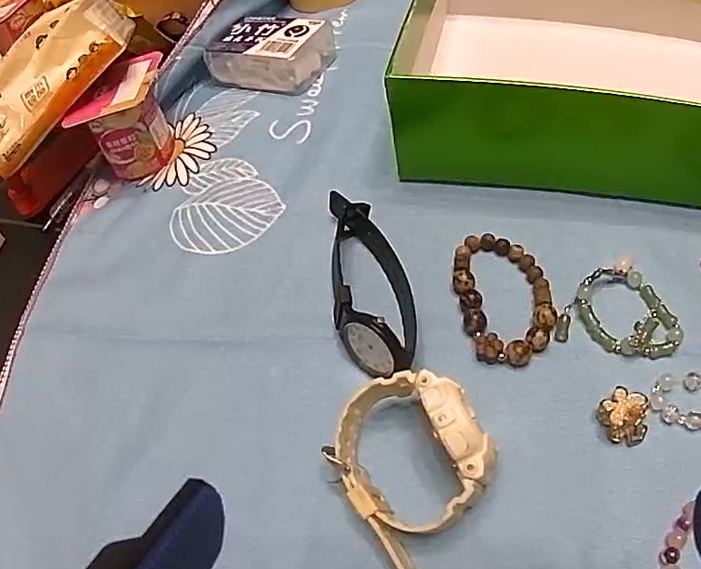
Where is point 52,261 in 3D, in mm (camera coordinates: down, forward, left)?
(-18, 350, 203)

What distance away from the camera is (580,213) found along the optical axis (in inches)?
11.53

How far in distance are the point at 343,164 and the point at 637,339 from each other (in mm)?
199

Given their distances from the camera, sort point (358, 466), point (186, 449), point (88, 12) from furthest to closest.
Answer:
1. point (88, 12)
2. point (186, 449)
3. point (358, 466)

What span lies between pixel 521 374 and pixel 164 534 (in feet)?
0.63

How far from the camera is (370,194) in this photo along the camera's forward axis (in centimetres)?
32.6

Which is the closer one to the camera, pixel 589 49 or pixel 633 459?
pixel 633 459

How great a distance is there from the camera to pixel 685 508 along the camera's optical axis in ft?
0.64

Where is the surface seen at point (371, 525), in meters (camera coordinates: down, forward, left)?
(0.091, 0.203, -0.006)

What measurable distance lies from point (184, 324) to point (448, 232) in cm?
14.8

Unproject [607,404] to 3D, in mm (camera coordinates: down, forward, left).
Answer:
(50, 219, -107)

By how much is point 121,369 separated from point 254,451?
0.306 feet

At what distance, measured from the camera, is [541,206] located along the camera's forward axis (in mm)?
300

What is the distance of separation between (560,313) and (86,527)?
0.833 feet

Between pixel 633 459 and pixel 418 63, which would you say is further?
pixel 418 63

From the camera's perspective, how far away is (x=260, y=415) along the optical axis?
0.845 feet

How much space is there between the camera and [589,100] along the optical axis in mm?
247

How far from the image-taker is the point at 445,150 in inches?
11.82

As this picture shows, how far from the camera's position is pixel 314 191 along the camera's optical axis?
0.34 metres

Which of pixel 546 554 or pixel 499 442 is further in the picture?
pixel 499 442

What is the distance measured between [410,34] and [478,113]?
0.08 metres

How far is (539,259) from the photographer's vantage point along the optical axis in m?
0.28

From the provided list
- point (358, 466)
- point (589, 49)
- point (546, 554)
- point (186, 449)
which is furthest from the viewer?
point (589, 49)
